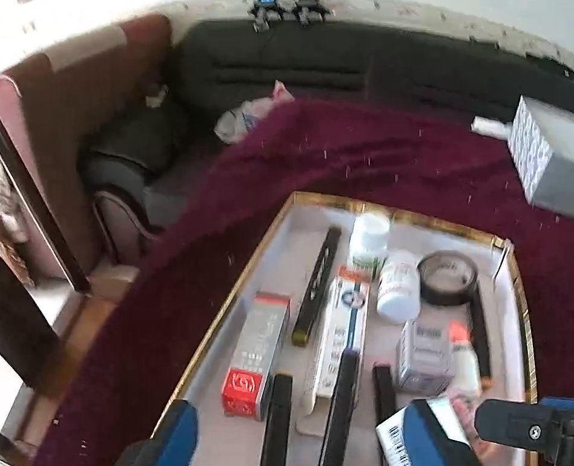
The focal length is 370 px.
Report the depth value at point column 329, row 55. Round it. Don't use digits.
Fifty-one inches.
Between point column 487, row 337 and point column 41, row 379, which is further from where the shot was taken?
Point column 41, row 379.
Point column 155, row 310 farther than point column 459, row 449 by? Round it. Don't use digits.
Nine inches.
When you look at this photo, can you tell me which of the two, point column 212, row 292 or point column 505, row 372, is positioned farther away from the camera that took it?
Point column 212, row 292.
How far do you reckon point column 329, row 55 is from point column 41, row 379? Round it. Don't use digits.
Fifty-three inches.
